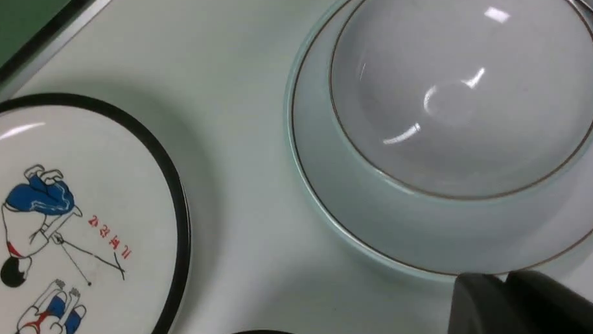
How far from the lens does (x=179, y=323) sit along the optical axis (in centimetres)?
32.3

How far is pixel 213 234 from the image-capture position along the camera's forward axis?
13.23 inches

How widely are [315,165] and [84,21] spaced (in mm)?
191

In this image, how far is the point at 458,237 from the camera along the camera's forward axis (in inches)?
12.32

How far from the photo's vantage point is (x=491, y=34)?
13.27 inches

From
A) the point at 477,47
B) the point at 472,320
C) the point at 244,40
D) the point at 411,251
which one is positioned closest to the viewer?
the point at 472,320

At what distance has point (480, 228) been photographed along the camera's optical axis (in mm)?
313

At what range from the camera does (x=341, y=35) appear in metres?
0.315

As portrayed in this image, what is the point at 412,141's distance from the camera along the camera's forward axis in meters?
0.333

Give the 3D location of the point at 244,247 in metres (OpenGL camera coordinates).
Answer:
(-0.030, -0.046, -0.332)

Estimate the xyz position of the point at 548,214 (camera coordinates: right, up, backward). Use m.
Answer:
(0.130, -0.024, -0.310)

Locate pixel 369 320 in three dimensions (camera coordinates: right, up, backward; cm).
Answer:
(3.8, -8.1, -31.2)

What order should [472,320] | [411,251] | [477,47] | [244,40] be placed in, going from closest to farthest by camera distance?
[472,320], [411,251], [477,47], [244,40]

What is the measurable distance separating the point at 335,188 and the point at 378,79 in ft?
0.221

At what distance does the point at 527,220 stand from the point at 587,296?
0.046m

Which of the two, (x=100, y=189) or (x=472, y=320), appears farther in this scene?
(x=100, y=189)

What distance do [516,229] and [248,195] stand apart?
146 millimetres

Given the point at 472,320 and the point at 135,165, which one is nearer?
the point at 472,320

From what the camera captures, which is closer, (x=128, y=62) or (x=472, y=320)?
(x=472, y=320)

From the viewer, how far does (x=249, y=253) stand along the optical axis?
33.0cm

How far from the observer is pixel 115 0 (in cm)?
39.2

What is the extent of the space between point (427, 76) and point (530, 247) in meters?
0.109

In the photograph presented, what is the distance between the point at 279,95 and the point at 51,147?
0.469ft
